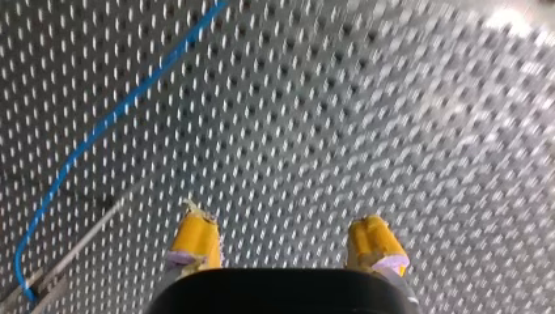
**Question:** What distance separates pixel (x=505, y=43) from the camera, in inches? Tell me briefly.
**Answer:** Pixel (x=505, y=43) lies at roughly 11.4 inches from the camera.

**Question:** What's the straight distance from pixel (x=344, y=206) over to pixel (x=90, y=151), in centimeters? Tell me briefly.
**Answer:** From pixel (x=344, y=206) to pixel (x=90, y=151) it is 25.3 centimeters.

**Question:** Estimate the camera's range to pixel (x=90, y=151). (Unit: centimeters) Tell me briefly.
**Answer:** Pixel (x=90, y=151) has a depth from the camera of 38.9 centimeters.

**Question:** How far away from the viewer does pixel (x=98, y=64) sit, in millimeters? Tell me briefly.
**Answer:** The depth of pixel (x=98, y=64) is 348 millimeters.

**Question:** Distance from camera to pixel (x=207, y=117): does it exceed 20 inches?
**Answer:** Nope

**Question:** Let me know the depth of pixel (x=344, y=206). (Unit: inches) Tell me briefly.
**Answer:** Pixel (x=344, y=206) appears at a camera distance of 14.6 inches.

